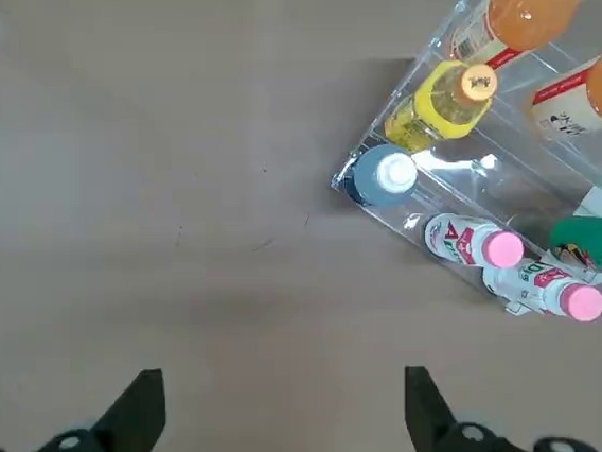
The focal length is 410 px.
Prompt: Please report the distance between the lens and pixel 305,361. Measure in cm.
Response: about 64.6 cm

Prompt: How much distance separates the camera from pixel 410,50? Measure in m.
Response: about 0.611 m

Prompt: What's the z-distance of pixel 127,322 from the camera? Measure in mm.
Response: about 644 mm

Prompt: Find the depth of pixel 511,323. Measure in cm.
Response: about 64.0 cm

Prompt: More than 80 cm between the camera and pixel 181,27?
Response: no

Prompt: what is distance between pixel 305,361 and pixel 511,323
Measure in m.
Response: about 0.332 m

